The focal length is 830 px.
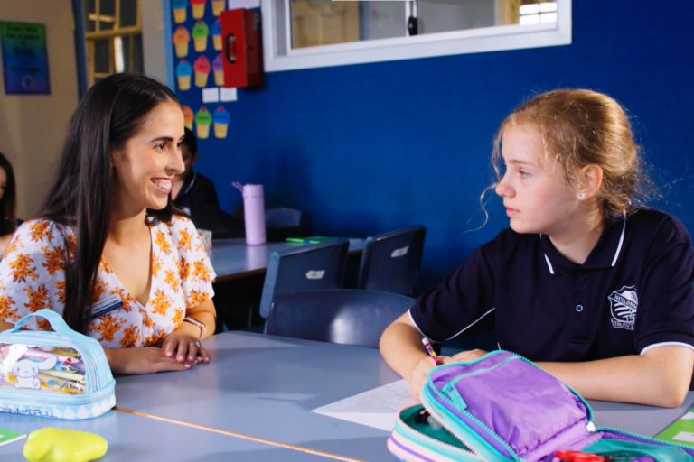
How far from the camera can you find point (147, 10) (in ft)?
18.5

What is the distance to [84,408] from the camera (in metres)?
1.47

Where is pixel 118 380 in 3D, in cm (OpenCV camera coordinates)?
(-47, 31, 171)

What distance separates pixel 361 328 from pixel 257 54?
2647 millimetres

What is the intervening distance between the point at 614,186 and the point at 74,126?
1192 millimetres

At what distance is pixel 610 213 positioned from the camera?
68.9 inches

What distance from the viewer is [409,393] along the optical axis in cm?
157

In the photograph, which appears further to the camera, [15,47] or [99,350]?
[15,47]

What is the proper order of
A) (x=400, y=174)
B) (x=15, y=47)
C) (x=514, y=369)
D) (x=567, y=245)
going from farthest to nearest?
1. (x=15, y=47)
2. (x=400, y=174)
3. (x=567, y=245)
4. (x=514, y=369)

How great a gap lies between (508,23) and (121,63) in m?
3.93

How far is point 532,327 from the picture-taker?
1.79m

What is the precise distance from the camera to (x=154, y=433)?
1.39 metres

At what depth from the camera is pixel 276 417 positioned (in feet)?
4.77

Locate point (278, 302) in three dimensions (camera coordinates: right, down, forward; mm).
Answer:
(-180, 190, 2199)

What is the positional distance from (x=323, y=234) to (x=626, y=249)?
281 cm

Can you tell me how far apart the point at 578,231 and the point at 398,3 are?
257 cm

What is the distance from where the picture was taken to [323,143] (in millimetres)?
4344

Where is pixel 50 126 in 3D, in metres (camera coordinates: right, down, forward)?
(-2.08, -0.73, 5.85)

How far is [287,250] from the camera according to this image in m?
2.95

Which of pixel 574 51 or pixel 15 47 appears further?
pixel 15 47

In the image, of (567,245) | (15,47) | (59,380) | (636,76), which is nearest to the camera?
(59,380)

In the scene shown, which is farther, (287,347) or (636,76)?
(636,76)

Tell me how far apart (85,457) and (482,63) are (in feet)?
9.44
